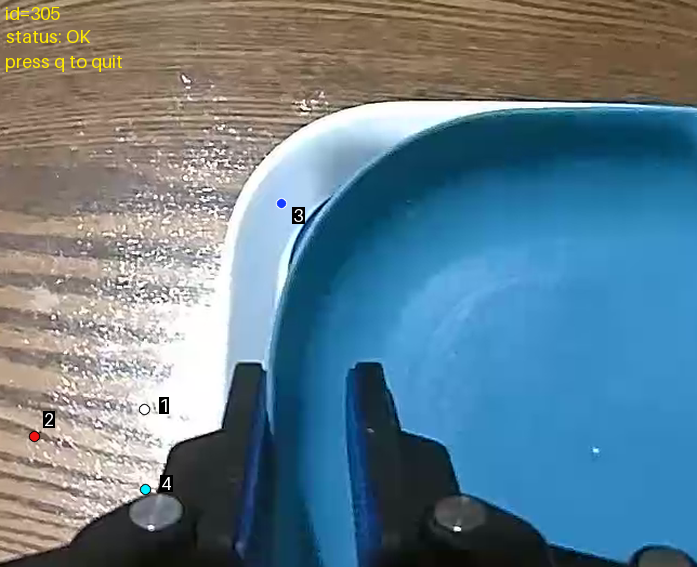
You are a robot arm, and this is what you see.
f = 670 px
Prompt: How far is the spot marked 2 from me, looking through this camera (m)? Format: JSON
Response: {"result_m": 0.158}

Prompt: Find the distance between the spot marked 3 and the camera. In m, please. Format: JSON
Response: {"result_m": 0.145}

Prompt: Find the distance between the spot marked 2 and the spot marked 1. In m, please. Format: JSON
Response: {"result_m": 0.032}

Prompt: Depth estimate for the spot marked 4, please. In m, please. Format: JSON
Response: {"result_m": 0.153}

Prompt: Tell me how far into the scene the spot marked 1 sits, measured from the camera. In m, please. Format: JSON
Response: {"result_m": 0.161}

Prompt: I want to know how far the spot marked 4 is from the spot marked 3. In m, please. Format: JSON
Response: {"result_m": 0.078}

